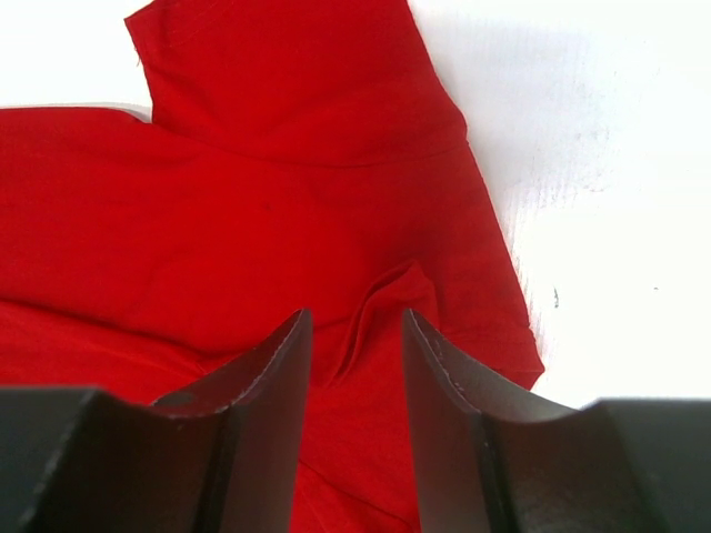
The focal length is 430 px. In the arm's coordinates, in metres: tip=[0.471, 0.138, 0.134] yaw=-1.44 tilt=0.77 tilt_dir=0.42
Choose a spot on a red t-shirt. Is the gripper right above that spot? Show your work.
Red t-shirt: pixel (300, 174)
Going straight down, the gripper lands at: (399, 281)
Offset right in the picture ≈ -0.067 m
Offset up in the picture ≈ 0.058 m
Picture right, in the arm's axes = (cos(yaw), sin(yaw)) = (cos(-1.44), sin(-1.44)) = (0.130, -0.991)
Picture up, in the arm's axes = (-sin(yaw), cos(yaw)) = (0.991, 0.130)
Move = offset right × picture right + offset up × picture up = -0.067 × (0.130, -0.991) + 0.058 × (0.991, 0.130) = (0.049, 0.074) m
New position = tip + move = (0.471, 0.138) + (0.049, 0.074) = (0.520, 0.212) m
Distance to move = √(0.049² + 0.074²) = 0.089 m
Lined up (within 0.02 m)? 0.089 ≥ 0.02, so no
